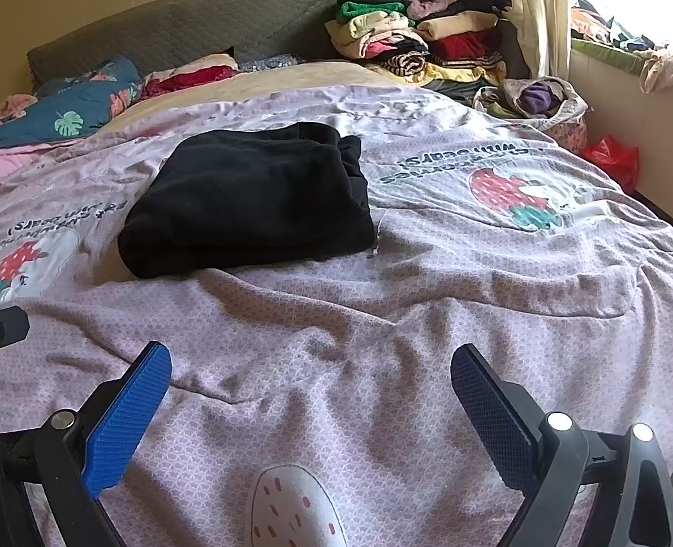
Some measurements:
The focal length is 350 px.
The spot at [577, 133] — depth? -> 110.5 centimeters
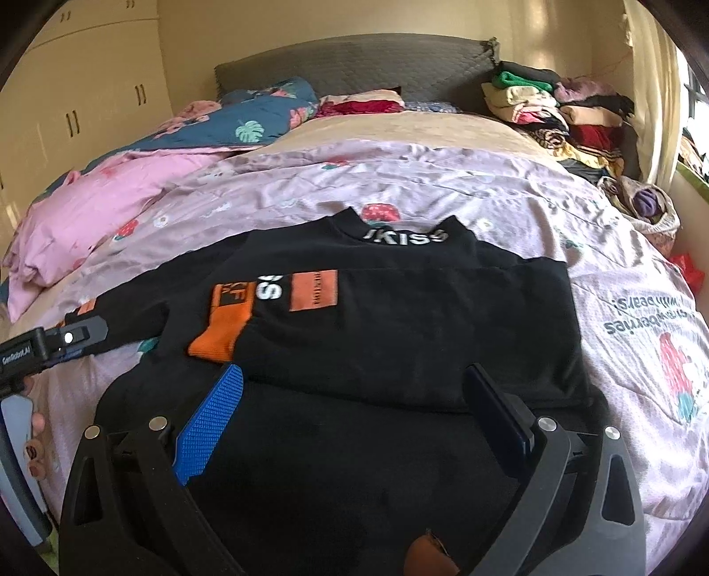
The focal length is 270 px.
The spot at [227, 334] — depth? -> 20.7 centimeters
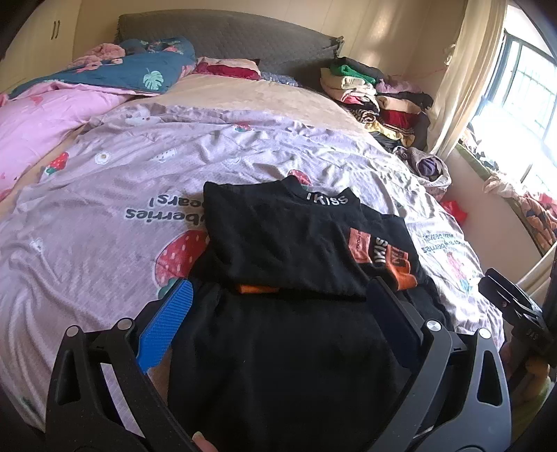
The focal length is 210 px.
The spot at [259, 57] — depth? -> 145.3 centimeters
